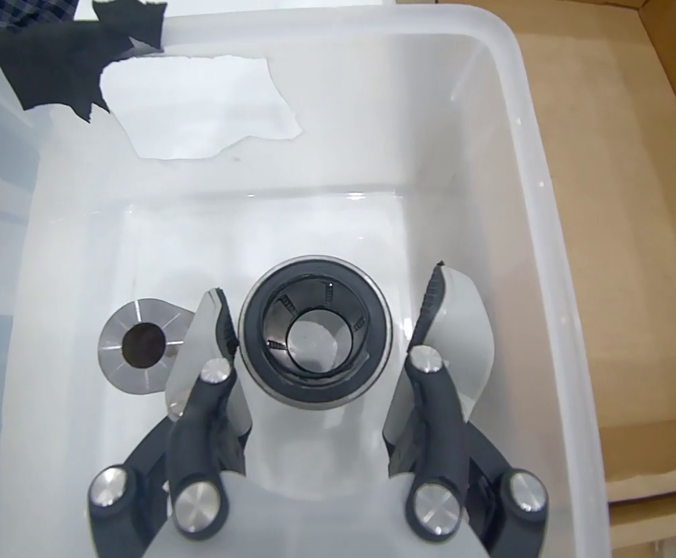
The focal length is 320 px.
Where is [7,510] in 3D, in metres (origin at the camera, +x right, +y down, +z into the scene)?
(-0.179, 0.125, 0.148)

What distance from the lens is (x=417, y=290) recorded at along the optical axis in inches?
7.06

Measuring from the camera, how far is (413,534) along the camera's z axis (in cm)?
5.3

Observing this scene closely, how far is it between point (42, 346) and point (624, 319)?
0.332m

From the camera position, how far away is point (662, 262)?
18.5cm

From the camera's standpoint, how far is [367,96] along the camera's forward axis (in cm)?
13.0

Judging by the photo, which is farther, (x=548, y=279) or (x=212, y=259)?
(x=212, y=259)

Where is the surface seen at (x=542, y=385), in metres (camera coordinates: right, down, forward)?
(0.055, 0.029, 0.084)

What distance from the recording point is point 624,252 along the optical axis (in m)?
0.186

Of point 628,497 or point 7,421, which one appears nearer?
point 628,497

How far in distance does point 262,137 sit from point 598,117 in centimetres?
22.5

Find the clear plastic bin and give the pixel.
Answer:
(516,148)

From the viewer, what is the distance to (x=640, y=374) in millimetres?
169

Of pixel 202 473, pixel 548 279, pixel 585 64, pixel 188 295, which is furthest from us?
pixel 585 64

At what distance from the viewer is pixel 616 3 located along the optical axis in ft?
0.772

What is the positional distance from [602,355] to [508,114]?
15.2cm

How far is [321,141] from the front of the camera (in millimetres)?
154

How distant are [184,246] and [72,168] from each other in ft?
0.212
